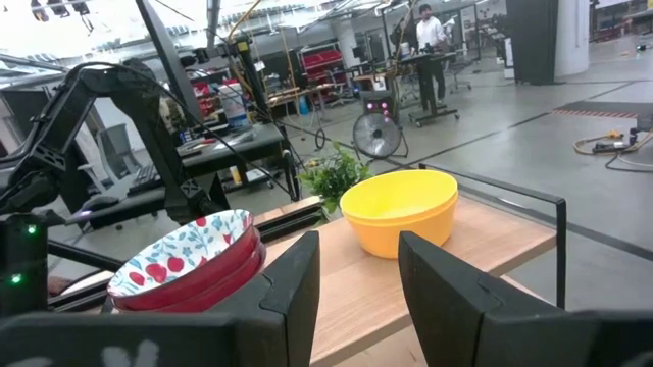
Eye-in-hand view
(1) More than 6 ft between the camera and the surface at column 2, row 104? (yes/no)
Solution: Yes.
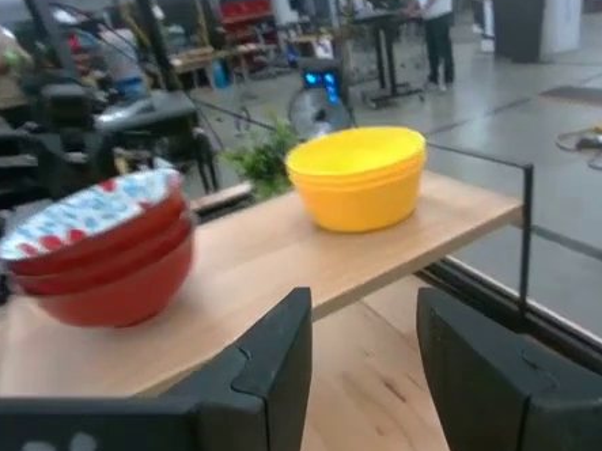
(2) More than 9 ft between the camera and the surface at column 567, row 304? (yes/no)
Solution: No.
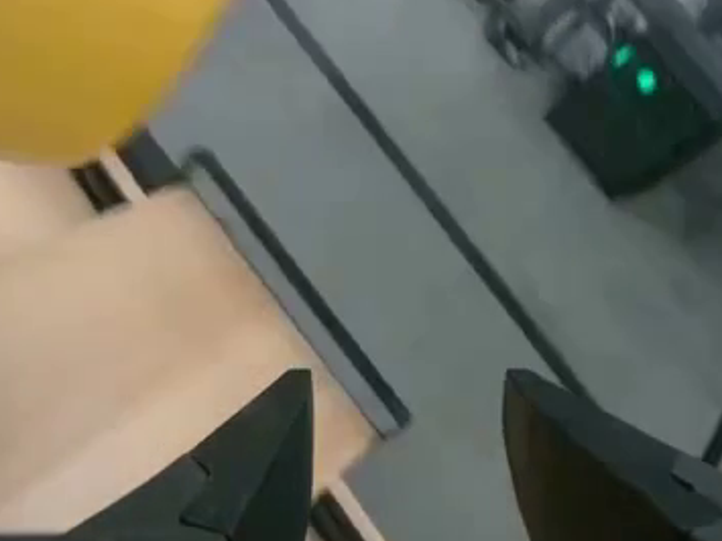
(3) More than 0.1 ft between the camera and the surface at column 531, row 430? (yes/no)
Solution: Yes.
